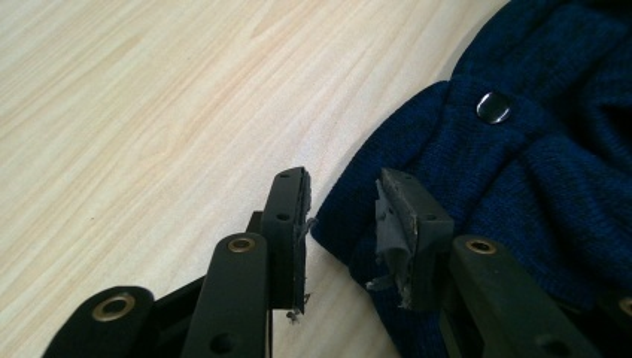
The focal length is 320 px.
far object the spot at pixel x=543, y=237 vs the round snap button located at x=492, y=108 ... the round snap button located at x=492, y=108
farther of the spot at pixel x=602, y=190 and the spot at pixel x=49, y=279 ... the spot at pixel x=49, y=279
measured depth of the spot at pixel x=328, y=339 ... 0.125 m
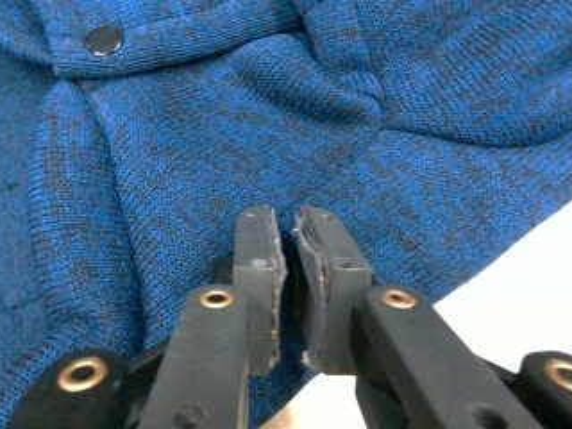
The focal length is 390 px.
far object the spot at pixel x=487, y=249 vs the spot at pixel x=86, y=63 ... the spot at pixel x=86, y=63
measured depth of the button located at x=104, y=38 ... 0.155 m
